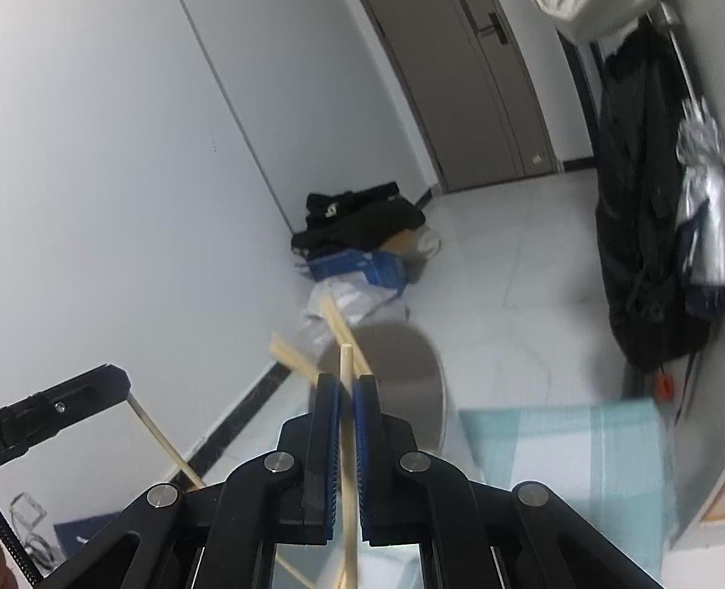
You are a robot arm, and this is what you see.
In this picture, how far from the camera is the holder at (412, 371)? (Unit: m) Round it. 0.3 meters.
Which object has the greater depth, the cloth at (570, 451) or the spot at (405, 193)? The spot at (405, 193).
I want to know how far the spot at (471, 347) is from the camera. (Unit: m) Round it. 1.1 meters.
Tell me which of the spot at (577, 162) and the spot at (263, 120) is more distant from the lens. The spot at (577, 162).
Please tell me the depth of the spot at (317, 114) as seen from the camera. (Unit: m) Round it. 1.7 meters.
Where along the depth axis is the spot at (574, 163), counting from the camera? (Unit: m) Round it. 2.1 meters.
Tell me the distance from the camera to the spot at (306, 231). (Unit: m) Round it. 1.4 meters.
